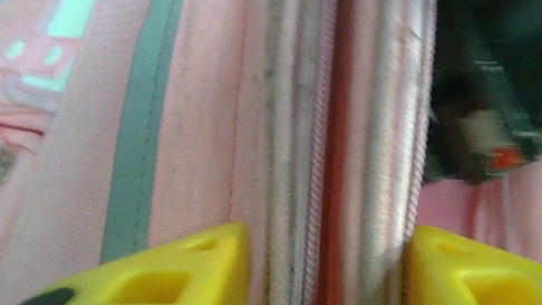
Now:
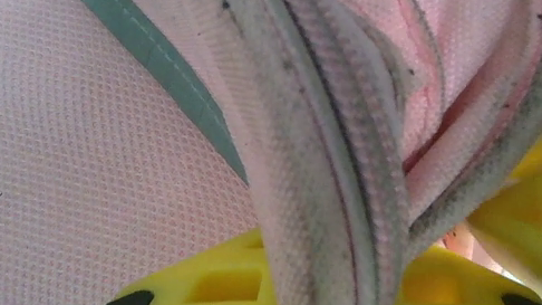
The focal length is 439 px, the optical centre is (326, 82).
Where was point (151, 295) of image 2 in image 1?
on the gripper
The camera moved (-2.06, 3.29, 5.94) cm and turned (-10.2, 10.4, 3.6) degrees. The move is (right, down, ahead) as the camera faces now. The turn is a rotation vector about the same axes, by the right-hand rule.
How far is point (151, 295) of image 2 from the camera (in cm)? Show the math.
Match in image 1: it moves with the camera, so can't triangulate
Estimated depth ≈ 6.3 cm
